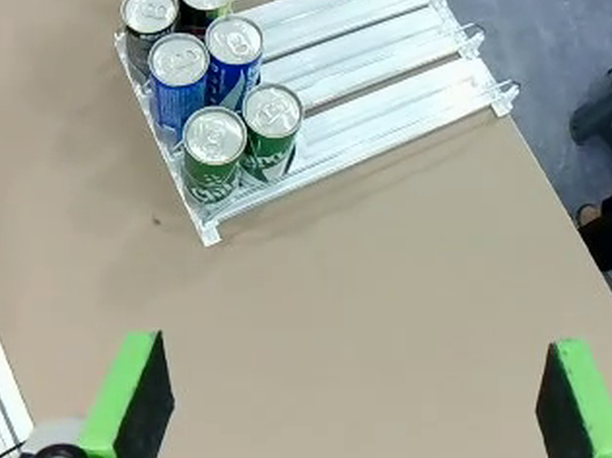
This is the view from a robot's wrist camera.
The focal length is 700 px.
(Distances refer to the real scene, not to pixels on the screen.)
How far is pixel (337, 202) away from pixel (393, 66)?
17.5 cm
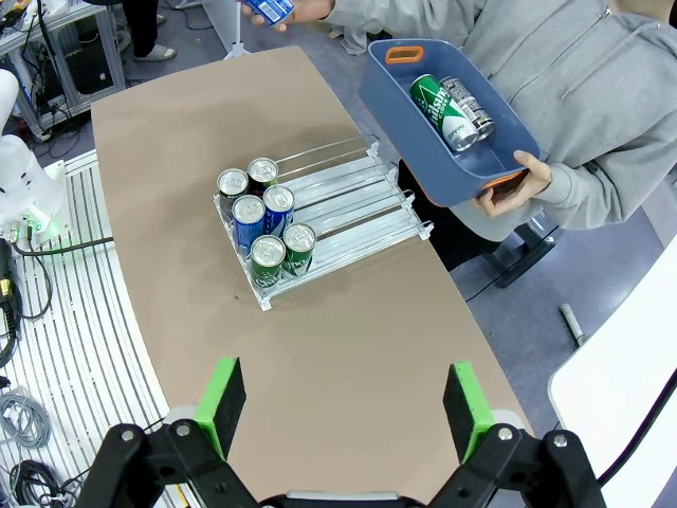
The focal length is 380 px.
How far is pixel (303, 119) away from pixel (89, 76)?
153.8 cm
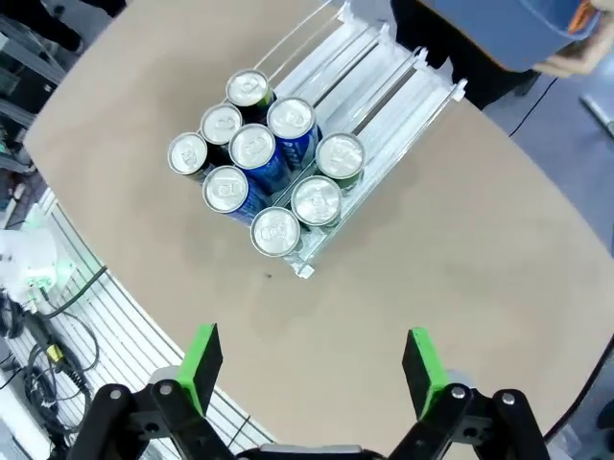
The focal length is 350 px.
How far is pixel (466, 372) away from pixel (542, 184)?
31.7 cm
